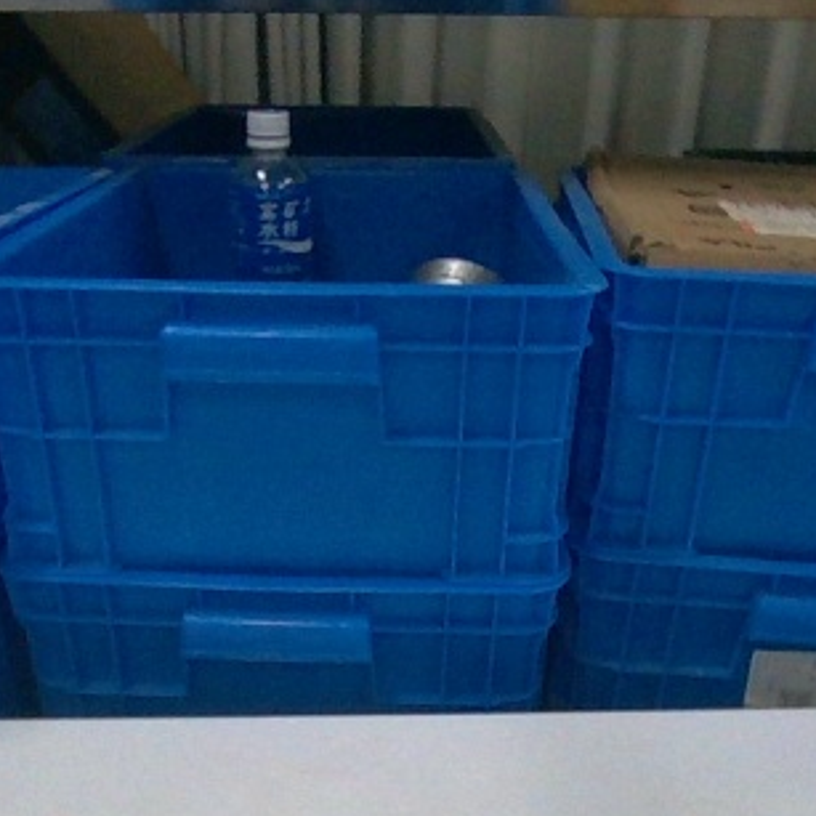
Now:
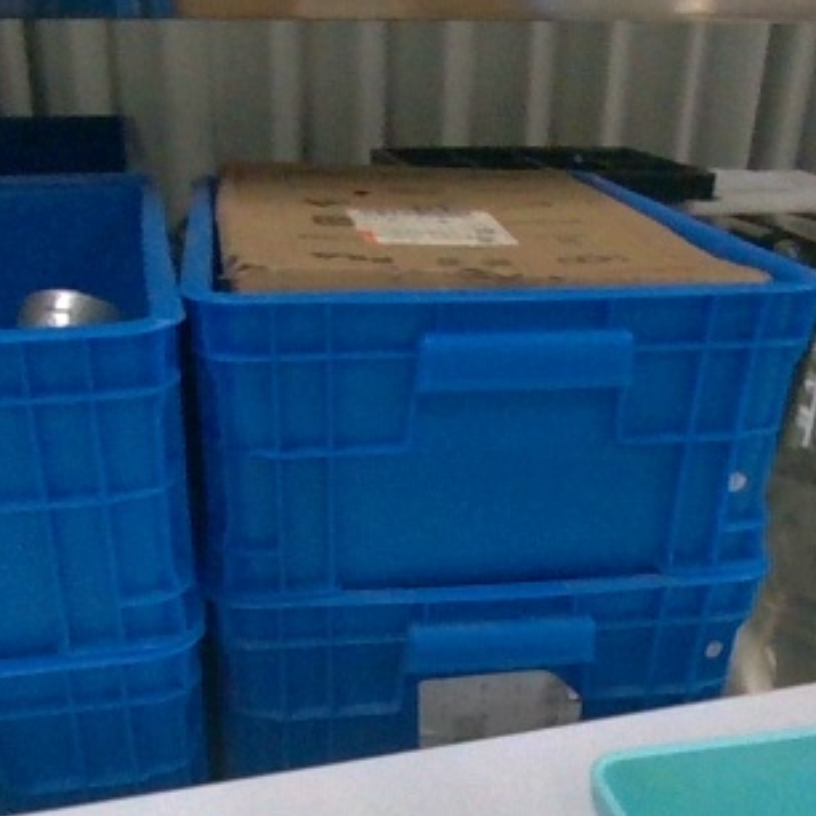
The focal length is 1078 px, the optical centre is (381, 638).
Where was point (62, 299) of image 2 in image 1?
[454, 267]
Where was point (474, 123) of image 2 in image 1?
[792, 126]
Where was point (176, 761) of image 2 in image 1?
[522, 693]
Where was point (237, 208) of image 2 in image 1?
[616, 194]
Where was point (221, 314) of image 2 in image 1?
[633, 286]
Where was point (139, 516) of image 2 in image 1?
[537, 462]
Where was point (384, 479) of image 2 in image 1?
[757, 452]
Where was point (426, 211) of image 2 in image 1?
[796, 205]
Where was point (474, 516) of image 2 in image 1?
out of view
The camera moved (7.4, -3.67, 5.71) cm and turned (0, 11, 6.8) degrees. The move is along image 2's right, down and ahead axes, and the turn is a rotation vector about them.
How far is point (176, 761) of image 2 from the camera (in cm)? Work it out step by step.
In image 1: (522, 693)
Lens distortion: small
Without the rotation = (522, 693) rotated by (0, -11, -6.8) degrees = (320, 688)
Parallax in x = 320 - 176 = 144 px
Pixels from centre = 320 - 381 = -61 px
Depth = (focal length * move right - pixels from centre * move ahead) / parallax = (1078 * 7.4 - (-61) * 5.71) / 144 = (7977.2 - (-348.31)) / 144 = 8325.51 / 144 = 57.8 cm
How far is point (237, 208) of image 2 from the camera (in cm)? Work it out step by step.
In image 1: (616, 194)
Lens distortion: small
Without the rotation = (616, 194) rotated by (0, -11, -6.8) degrees = (353, 190)
Parallax in x = 353 - 237 = 116 px
Pixels from centre = 353 - 381 = -28 px
Depth = (focal length * move right - pixels from centre * move ahead) / parallax = (1078 * 7.4 - (-28) * 5.71) / 116 = (7977.2 - (-159.88)) / 116 = 8137.08 / 116 = 70.1 cm
